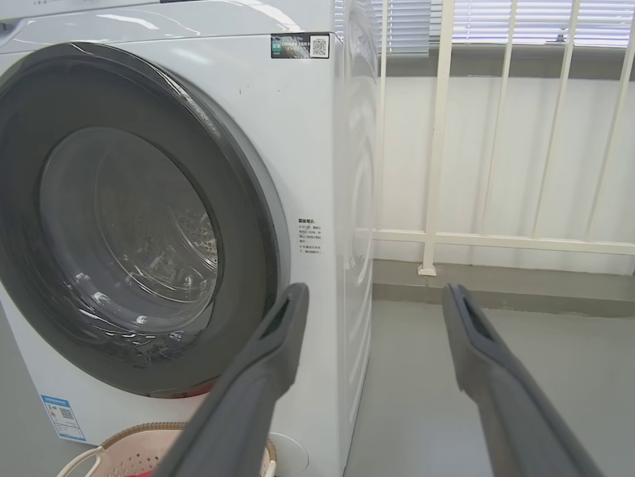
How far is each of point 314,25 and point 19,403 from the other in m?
1.117

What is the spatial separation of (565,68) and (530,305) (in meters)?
0.841

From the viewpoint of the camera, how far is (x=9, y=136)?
1.639ft

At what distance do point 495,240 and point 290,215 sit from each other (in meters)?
1.130

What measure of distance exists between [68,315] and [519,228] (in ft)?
4.802

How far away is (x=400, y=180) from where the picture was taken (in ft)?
4.623

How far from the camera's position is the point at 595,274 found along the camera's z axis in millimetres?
1318

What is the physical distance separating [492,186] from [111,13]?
1297 mm

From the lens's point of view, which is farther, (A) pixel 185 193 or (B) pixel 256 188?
(A) pixel 185 193

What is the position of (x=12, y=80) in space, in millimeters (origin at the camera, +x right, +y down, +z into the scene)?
(-363, -189, 454)

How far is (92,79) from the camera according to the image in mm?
427

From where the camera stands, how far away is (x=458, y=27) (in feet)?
3.933

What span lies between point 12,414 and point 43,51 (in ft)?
2.892

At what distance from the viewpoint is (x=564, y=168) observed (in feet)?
4.044

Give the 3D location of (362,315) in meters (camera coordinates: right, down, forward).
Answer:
(0.099, 0.172, 0.748)

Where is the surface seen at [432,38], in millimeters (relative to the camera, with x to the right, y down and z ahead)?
(418, -730, 1246)

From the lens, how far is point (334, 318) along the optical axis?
480 mm

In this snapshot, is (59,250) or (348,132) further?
(59,250)

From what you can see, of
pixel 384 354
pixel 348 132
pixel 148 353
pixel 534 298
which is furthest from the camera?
pixel 534 298

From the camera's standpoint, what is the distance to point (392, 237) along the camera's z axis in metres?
1.415

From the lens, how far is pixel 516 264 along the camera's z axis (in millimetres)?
1418

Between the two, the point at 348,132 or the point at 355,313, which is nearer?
the point at 348,132

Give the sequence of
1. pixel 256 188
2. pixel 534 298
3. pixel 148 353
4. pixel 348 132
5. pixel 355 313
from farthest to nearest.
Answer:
pixel 534 298 → pixel 355 313 → pixel 148 353 → pixel 348 132 → pixel 256 188
